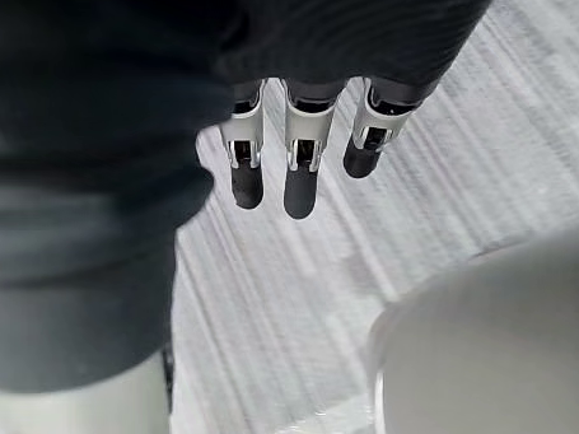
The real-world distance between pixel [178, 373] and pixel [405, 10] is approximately 25.1 in.
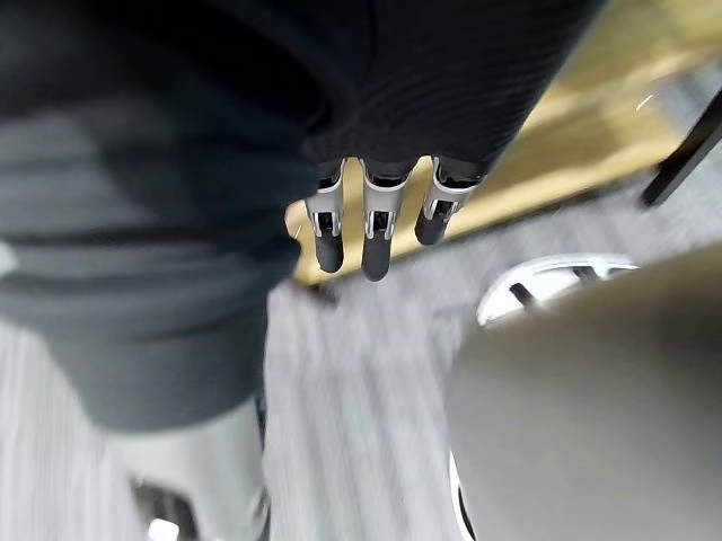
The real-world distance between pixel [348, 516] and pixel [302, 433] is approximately 5.7 in.
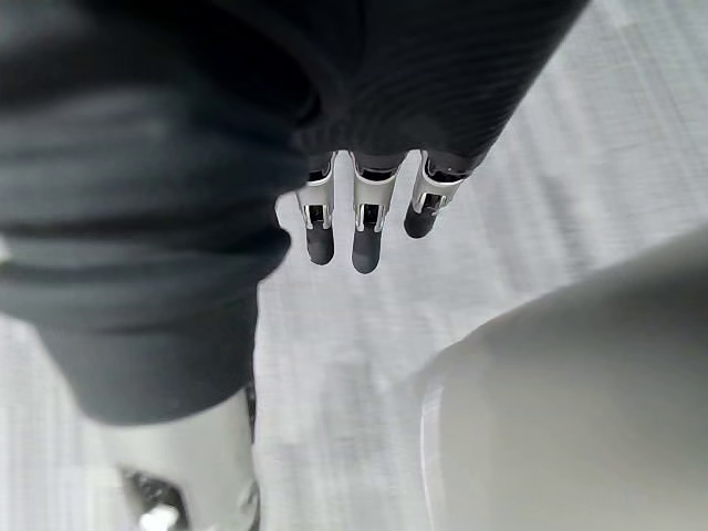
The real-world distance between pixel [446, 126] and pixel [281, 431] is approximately 23.9 in.
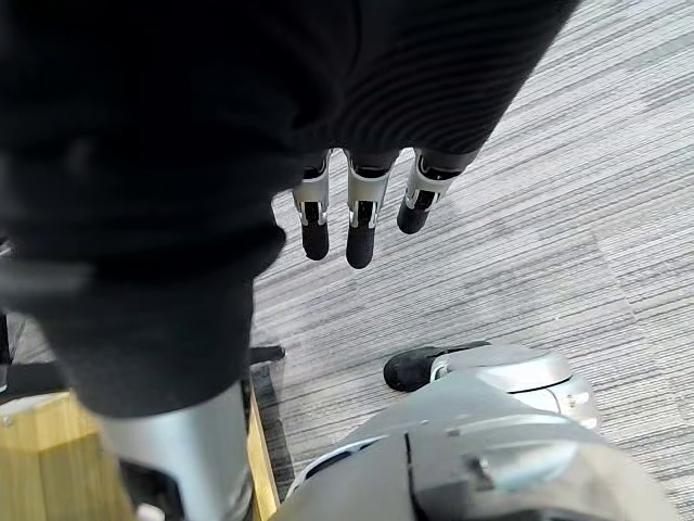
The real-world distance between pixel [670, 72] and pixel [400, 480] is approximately 27.6 in.
